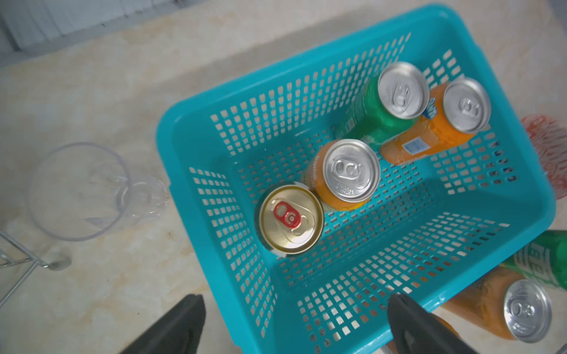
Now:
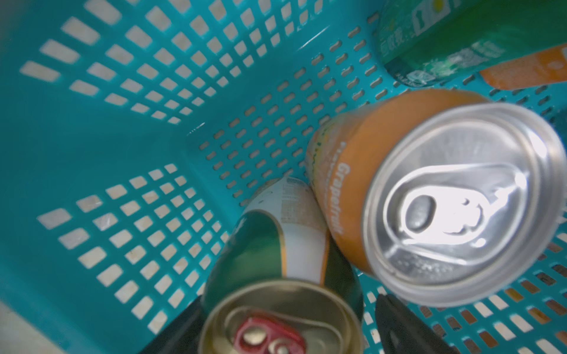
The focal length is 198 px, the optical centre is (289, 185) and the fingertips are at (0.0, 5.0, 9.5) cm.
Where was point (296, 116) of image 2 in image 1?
[294, 163]
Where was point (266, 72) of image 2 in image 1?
[281, 140]
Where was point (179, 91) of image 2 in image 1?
[245, 138]
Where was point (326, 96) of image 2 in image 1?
[311, 156]
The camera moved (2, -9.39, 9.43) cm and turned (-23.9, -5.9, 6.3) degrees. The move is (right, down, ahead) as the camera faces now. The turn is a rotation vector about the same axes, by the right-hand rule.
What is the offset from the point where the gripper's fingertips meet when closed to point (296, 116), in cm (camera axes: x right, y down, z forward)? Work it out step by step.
In image 1: (294, 163)
Lens distortion: small
Without the rotation = (294, 163) rotated by (23.9, 5.9, -6.3) degrees = (309, 67)
Disparity in y = 67 - 116 = -49 px
Pixels from centre = 67 - 185 = -118 px
Depth = (focal length * move down - pixels from centre * move ahead) / disparity = (198 * (-9.39) - (-118) * 9.43) / (-49) = (-1859.22 - (-1112.74)) / (-49) = -746.48 / (-49) = 15.2 cm
Right of the camera ≈ 0.5 cm
Down from the camera ≈ -5.0 cm
Offset = (right, down, depth) - fingertips = (0.5, -5.0, 15.2) - (0.0, 5.0, 9.5) = (0.5, -10.0, 5.7) cm
Between the fingers? no
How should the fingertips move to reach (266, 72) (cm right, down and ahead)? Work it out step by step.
In image 1: (281, 140)
Lens distortion: small
Without the rotation = (281, 140) rotated by (23.9, 5.9, -6.3) degrees = (291, 38)
Disparity in y = 38 - 72 = -34 px
Pixels from centre = 38 - 185 = -147 px
Depth = (focal length * move down - pixels from centre * move ahead) / disparity = (198 * (-9.39) - (-147) * 9.43) / (-34) = (-1859.22 - (-1386.21)) / (-34) = -473.01 / (-34) = 13.9 cm
Right of the camera ≈ -1.6 cm
Down from the camera ≈ -7.5 cm
Offset = (right, down, depth) - fingertips = (-1.6, -7.5, 13.9) - (0.0, 5.0, 9.5) = (-1.6, -12.5, 4.4) cm
Between the fingers? no
